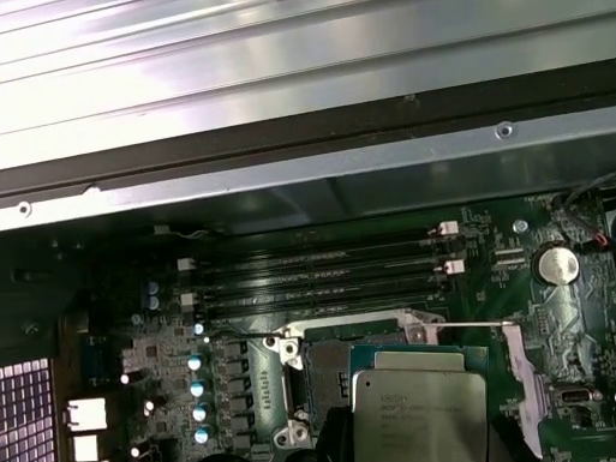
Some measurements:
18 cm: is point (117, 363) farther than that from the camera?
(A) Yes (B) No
(A)
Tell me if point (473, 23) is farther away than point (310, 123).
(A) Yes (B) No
(A)
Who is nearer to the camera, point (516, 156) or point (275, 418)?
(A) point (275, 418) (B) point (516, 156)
(B)
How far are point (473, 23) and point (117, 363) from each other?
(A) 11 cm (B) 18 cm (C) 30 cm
(C)
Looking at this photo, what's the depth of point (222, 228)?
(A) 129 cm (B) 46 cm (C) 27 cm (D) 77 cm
(C)
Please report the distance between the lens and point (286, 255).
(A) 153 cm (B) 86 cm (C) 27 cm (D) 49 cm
(C)
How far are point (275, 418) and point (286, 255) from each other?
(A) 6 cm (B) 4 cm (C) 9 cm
(C)
